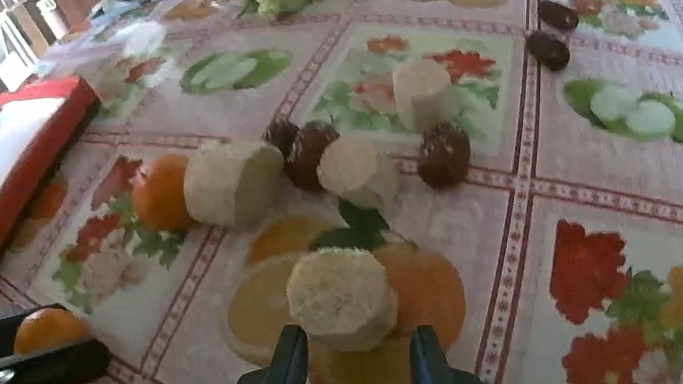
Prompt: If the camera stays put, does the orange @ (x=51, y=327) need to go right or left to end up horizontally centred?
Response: Right.

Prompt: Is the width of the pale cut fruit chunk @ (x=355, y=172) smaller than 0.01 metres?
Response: Nope.

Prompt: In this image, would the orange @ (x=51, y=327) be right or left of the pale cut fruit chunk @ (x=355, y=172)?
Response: Left.

